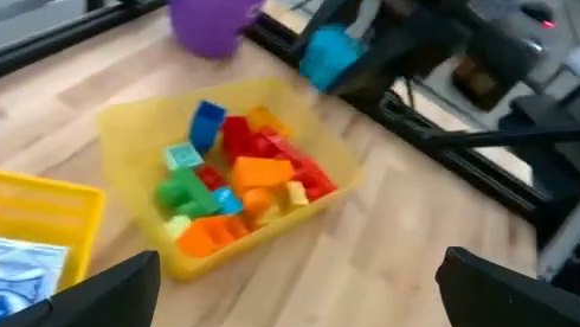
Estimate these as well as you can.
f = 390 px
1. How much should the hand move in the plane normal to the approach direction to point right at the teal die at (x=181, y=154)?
Left: 4.1 inches, down: 1.8 inches.
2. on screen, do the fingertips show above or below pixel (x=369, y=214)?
Below.
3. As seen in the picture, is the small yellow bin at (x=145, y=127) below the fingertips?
No.
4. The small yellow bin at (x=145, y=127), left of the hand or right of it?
Left.
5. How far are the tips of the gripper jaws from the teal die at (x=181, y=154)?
~13.4 inches.
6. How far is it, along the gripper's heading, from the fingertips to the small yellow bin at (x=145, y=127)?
~13.0 inches.
